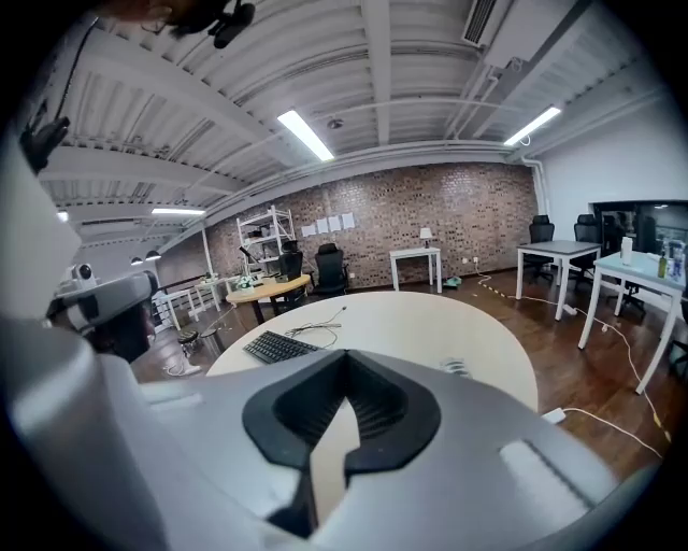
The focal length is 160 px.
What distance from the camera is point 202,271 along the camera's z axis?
409.3cm

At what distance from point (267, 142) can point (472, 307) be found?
2904 mm

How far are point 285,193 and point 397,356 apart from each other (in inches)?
147.16

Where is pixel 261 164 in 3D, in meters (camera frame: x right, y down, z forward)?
(-1.737, -2.115, 2.657)

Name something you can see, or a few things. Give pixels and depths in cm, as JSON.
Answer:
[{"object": "mouse", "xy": [456, 367], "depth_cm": 31.0}, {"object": "keyboard", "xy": [274, 347], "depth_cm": 48.3}]

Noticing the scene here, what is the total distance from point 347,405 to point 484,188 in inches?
157.07

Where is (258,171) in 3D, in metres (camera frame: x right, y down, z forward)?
(-1.956, -2.134, 2.918)

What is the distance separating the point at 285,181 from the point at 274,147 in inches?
37.09

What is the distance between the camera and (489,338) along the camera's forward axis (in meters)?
0.36

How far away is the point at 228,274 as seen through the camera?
4022 mm

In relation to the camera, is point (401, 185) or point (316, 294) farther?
point (401, 185)

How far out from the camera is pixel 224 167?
2318 millimetres

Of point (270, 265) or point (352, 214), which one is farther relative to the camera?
point (270, 265)

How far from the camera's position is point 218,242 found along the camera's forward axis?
389.2 cm

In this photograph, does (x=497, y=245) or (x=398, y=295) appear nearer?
(x=398, y=295)

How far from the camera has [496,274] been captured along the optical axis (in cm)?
264.4

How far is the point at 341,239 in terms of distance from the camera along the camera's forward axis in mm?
3254

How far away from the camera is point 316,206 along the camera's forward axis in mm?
3212
